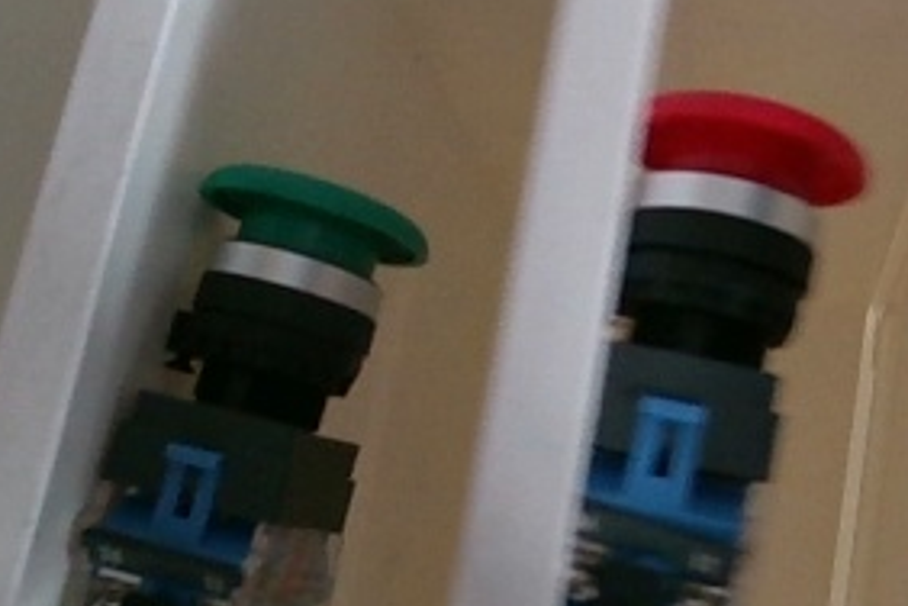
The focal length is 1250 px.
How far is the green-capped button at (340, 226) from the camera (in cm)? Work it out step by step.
Actual size ≈ 3.6 cm
Edge pixels: (201, 184), (426, 253)
Apparent size = sqrt((426 - 201)^2 + (253 - 184)^2) = 235 px
Depth = focal length * actual size / apparent size = 1250 * 3.6 / 235 = 19.1 cm
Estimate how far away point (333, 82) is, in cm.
23.4
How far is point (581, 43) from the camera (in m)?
0.16
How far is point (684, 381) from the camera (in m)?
0.16
